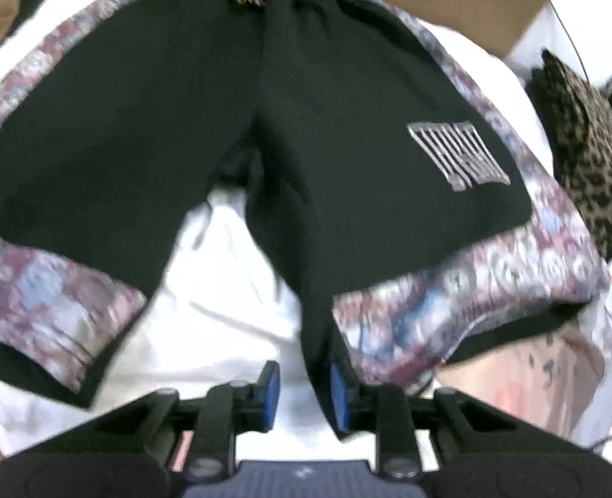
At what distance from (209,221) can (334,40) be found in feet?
0.792

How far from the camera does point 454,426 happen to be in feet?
0.218

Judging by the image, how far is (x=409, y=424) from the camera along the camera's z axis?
70 mm

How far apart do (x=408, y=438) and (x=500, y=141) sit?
0.334 metres

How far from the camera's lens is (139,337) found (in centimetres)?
17.9

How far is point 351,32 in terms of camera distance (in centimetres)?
32.4

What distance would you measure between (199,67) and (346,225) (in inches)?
7.19

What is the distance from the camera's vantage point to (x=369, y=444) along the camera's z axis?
0.596 feet

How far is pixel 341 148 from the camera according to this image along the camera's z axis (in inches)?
9.27

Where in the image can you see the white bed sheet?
[225, 287]

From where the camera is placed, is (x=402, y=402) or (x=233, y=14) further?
(x=233, y=14)

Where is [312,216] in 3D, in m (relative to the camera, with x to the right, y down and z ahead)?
(0.004, -0.019, 0.200)

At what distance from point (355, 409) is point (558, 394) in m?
0.230

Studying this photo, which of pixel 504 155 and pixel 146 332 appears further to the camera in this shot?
pixel 504 155

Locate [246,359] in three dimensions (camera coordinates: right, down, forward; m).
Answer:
(-0.035, 0.065, 0.190)

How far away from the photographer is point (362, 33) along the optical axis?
1.082 feet

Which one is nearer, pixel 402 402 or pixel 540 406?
pixel 402 402

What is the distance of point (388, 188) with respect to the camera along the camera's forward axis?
23.0cm
